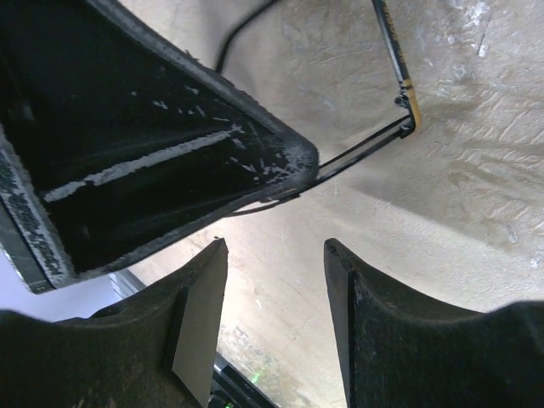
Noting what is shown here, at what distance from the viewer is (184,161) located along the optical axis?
0.302ft

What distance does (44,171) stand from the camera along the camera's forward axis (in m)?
0.074

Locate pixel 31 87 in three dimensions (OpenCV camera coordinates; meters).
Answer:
(-0.053, -0.026, 0.071)

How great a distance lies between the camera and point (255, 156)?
0.334ft

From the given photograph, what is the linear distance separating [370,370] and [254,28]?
0.535 feet

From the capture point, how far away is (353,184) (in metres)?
0.170

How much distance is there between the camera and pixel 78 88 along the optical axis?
0.245ft

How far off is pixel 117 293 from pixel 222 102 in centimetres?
59.5

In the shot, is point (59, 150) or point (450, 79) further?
point (450, 79)

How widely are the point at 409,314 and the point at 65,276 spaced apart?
0.076 metres

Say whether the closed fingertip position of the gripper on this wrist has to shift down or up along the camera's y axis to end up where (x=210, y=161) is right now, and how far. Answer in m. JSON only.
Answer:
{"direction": "up", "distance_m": 0.029}

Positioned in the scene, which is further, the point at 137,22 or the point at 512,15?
the point at 512,15

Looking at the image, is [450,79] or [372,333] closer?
[372,333]

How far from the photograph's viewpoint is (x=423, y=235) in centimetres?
15.5

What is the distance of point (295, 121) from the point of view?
6.99 inches

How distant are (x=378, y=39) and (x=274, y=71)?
5.8 cm

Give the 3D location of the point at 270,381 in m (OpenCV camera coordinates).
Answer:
(-0.007, 0.176, 0.338)

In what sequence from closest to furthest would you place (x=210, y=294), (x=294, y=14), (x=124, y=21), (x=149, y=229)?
(x=124, y=21)
(x=149, y=229)
(x=210, y=294)
(x=294, y=14)

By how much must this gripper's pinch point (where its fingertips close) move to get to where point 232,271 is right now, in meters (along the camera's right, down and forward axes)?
(-0.038, 0.039, 0.143)

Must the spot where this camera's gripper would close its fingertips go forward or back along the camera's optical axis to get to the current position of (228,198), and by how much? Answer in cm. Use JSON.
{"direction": "back", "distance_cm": 4.7}

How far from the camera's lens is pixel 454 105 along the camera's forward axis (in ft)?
0.408

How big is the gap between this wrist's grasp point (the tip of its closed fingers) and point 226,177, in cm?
5.7

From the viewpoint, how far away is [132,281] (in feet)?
1.724

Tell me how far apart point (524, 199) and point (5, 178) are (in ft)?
0.510

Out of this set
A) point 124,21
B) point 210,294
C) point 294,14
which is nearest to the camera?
point 124,21

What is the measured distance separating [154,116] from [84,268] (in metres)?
0.041

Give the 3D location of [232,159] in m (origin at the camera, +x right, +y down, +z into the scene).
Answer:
(-0.013, -0.014, 0.099)
